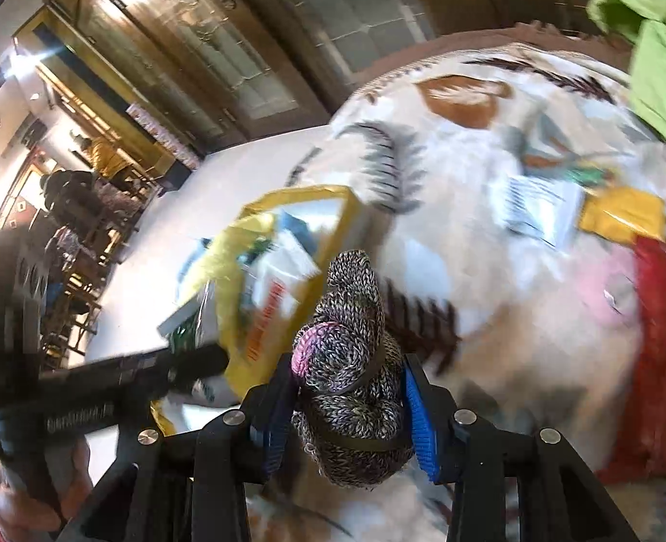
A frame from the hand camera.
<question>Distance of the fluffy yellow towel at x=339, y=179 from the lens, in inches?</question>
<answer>not in this picture</answer>
<question>how far the leaf-print blanket at x=483, y=314 from pixel x=418, y=430
[inches]</question>
<answer>about 5.4 inches</answer>
